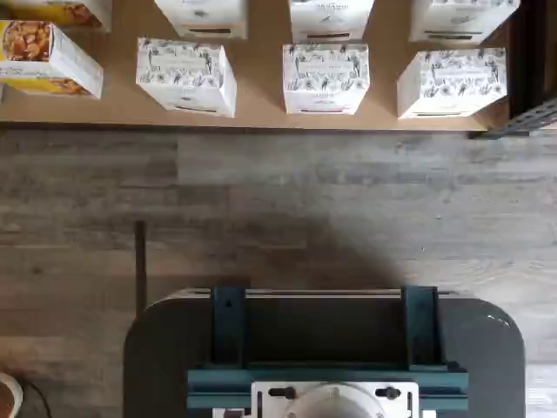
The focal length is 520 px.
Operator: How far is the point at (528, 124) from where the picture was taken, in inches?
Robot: 33.4
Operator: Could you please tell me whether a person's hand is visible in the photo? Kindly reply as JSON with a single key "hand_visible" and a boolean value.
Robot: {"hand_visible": false}
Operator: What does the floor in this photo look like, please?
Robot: The floor has greyish-brown, wood-look planks.
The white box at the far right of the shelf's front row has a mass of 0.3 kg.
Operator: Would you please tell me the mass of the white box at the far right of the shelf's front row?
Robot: 0.3 kg
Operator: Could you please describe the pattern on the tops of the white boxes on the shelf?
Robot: The tops of the white boxes have a grey, botanical-looking print around some lettering.
